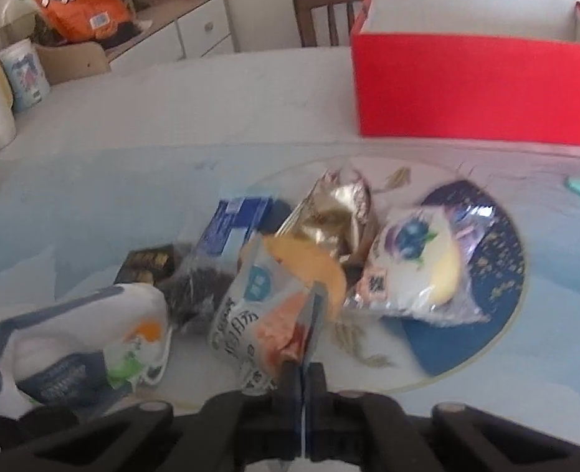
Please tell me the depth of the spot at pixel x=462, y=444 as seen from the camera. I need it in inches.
Estimated at 2.8in.
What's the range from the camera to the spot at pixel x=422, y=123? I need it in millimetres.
I'd estimate 422mm.
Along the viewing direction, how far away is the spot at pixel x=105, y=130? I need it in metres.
Close to 0.592m.
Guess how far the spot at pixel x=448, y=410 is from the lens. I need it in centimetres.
Somewhere near 8.6cm.
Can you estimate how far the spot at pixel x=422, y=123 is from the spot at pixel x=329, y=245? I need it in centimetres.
Roughly 20.9cm in a straight line.
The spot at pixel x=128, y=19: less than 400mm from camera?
No
